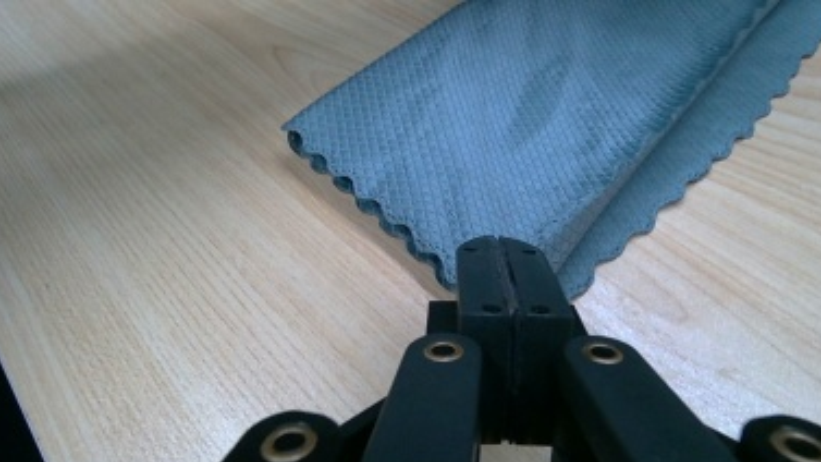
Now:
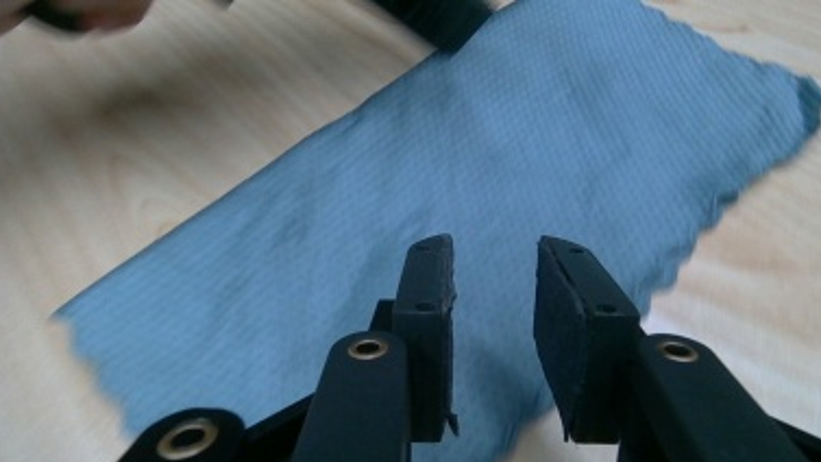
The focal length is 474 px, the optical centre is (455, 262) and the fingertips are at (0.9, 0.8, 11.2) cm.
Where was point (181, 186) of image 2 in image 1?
[340, 60]
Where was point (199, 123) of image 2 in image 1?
[340, 20]
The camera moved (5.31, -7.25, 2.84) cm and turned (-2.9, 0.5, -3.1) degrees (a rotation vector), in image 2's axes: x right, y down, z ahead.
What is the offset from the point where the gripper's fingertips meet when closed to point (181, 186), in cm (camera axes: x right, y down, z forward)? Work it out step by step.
In image 1: (340, 60)
Lens distortion: small
With the camera's turn undone = (340, 60) rotated by (2.9, -0.5, 3.1) degrees = (345, 24)
Parallax in x = 345 - 181 = 164 px
Pixels from centre = 345 - 455 = -110 px
Depth = (focal length × move right - pixels from centre × move ahead) / parallax = (474 × 5.31 - (-110) × 2.84) / 164 = (2516.94 - (-312.4)) / 164 = 2829.34 / 164 = 17.3 cm
Right of the camera = (x - centre x) × depth / focal length = (181 - 455) × 17.3 / 474 = -10.0 cm
Down from the camera = (y - centre y) × depth / focal length = (186 - 262) × 17.3 / 474 = -2.8 cm
From the fingertips = (right, down, depth) - fingertips = (-10.0, -2.8, 17.3) - (0.9, 0.8, 11.2) = (-10.9, -3.6, 6.1) cm
Between the fingers? no
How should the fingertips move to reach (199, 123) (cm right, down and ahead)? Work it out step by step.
In image 1: (340, 20)
Lens distortion: small
With the camera's turn undone = (340, 20) rotated by (2.9, -0.5, 3.1) degrees = (347, -18)
Parallax in x = 347 - 199 = 148 px
Pixels from centre = 347 - 455 = -108 px
Depth = (focal length × move right - pixels from centre × move ahead) / parallax = (474 × 5.31 - (-108) × 2.84) / 148 = (2516.94 - (-306.72)) / 148 = 2823.66 / 148 = 19.1 cm
Right of the camera = (x - centre x) × depth / focal length = (199 - 455) × 19.1 / 474 = -10.3 cm
Down from the camera = (y - centre y) × depth / focal length = (123 - 262) × 19.1 / 474 = -5.6 cm
From the fingertips = (right, down, depth) - fingertips = (-10.3, -5.6, 19.1) - (0.9, 0.8, 11.2) = (-11.2, -6.4, 7.9) cm
Between the fingers? no
